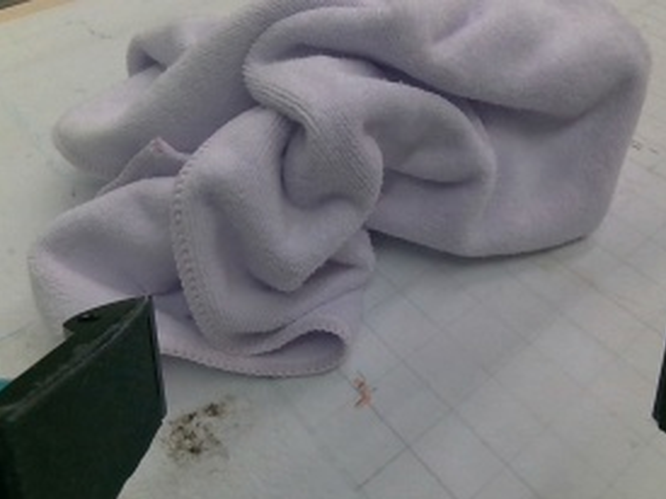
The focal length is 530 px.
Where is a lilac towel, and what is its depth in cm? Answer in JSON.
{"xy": [311, 122], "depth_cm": 14.7}
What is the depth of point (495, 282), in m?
0.206
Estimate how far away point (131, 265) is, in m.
0.179
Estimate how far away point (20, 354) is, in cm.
18.6
